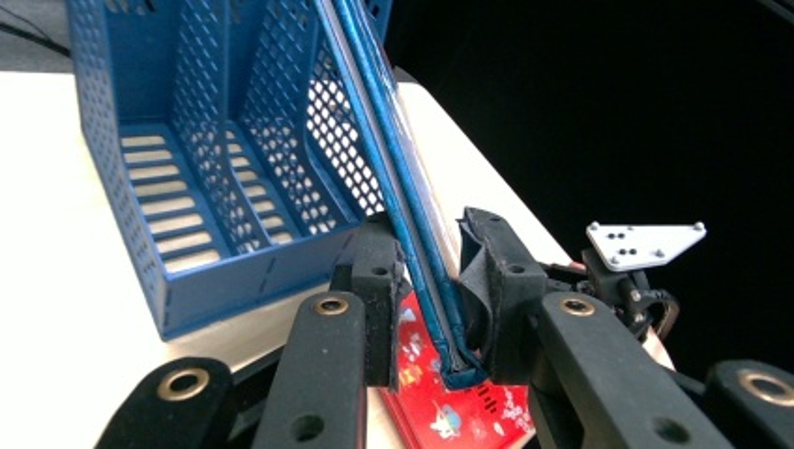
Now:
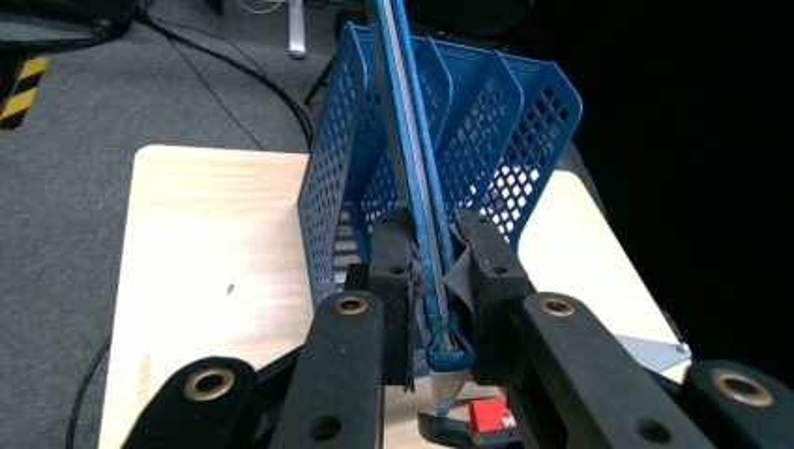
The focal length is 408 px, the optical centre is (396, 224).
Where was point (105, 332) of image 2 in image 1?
out of view
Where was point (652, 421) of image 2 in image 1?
on the gripper
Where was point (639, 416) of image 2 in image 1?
on the gripper
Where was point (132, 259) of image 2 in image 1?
out of view
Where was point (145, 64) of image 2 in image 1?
out of view
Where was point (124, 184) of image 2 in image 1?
out of view
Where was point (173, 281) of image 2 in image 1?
out of view
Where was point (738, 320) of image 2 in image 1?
[582, 211]
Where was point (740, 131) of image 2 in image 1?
[556, 44]
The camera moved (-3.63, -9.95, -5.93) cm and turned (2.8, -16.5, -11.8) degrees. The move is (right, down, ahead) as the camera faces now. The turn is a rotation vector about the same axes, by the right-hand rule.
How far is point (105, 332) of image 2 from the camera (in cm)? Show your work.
Match in image 1: out of view, so can't triangulate
Estimated depth ≈ 92.1 cm
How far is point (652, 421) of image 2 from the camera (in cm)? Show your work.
Match in image 1: it moves with the camera, so can't triangulate
Estimated depth ≈ 4.9 cm
